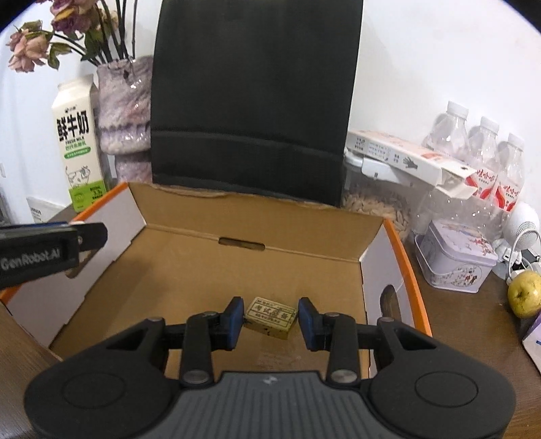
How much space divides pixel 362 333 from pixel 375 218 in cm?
20.3

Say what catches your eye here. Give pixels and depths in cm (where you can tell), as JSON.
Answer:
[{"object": "small yellowish eraser block", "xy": [271, 317]}, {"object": "open orange-edged cardboard box", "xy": [402, 257], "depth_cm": 20.5}]

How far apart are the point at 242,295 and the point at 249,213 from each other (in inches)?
3.75

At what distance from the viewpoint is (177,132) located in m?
0.29

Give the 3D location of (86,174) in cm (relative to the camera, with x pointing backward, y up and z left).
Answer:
(-32.4, 11.5, 30.9)

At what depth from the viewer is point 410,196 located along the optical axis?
26.3 cm

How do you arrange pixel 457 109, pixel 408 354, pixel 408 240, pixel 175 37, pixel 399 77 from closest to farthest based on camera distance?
pixel 408 354 → pixel 175 37 → pixel 457 109 → pixel 399 77 → pixel 408 240

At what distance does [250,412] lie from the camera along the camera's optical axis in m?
0.04

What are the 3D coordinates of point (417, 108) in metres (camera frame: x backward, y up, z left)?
(-0.282, 0.197, -0.213)

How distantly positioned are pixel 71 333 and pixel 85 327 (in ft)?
0.06

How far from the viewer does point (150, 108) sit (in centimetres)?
27.5

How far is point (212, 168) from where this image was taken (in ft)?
0.99

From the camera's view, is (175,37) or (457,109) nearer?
(175,37)

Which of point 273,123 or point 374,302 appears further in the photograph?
point 273,123

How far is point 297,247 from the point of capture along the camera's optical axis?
0.999 ft

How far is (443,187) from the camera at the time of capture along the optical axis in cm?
20.2

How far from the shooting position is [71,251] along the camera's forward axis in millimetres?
89

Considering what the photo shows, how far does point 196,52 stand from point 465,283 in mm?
448
